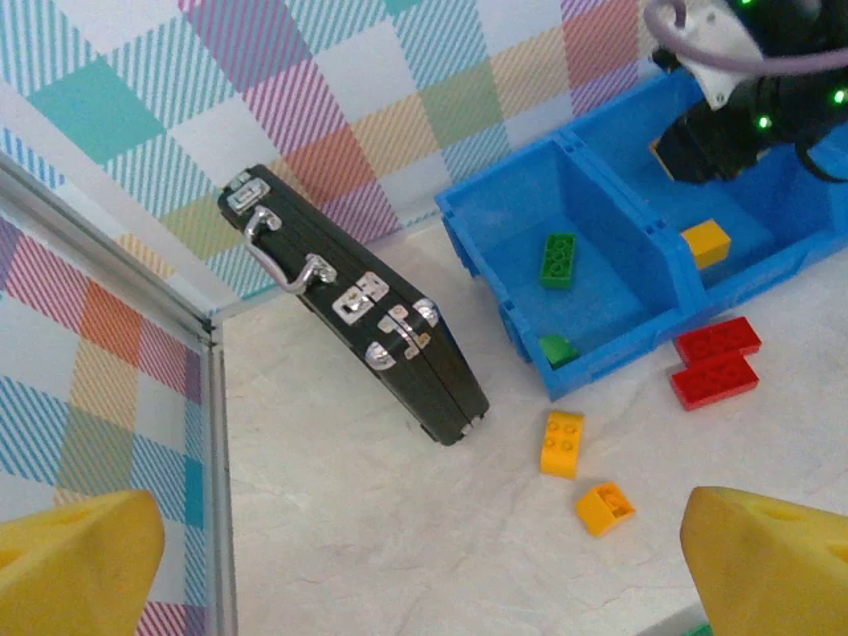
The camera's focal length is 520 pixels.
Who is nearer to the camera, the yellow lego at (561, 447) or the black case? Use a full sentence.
In the comparison between the yellow lego at (561, 447) and the black case, the closer to the camera is the black case.
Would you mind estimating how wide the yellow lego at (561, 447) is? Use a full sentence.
To fit around the yellow lego at (561, 447), the fingers should spread 3.1 centimetres.
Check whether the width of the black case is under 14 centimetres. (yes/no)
yes
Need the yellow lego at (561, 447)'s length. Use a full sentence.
The span of the yellow lego at (561, 447) along its longest direction is 5.9 centimetres.
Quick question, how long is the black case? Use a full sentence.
The longest measurement of the black case is around 33.9 centimetres.
